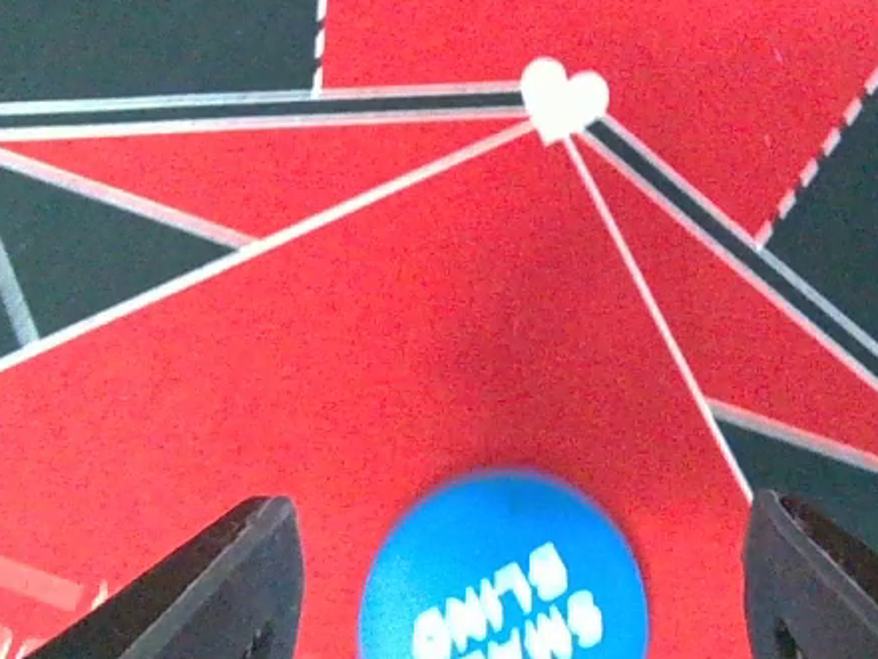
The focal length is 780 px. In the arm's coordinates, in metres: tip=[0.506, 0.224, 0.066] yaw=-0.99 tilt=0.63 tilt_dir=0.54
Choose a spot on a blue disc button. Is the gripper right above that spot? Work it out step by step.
Blue disc button: at (502, 618)
Where the gripper would land: (515, 505)
Gap right in the picture: about -0.002 m
Gap up in the picture: about -0.018 m
Picture right, in the arm's axes = (cos(yaw), sin(yaw)) = (cos(-0.99), sin(-0.99)) = (0.549, -0.836)
Picture up, in the arm's axes = (-sin(yaw), cos(yaw)) = (0.836, 0.549)
Move = gap right * picture right + gap up * picture up = -0.002 * (0.549, -0.836) + (-0.018) * (0.836, 0.549) = (-0.016, -0.008) m
Target = tip + move = (0.506, 0.224) + (-0.016, -0.008) = (0.490, 0.216) m
Length of the move = sqrt((-0.016)^2 + (-0.008)^2) = 0.018 m
Lined up (within 0.02 m)? 0.018 < 0.02, so yes
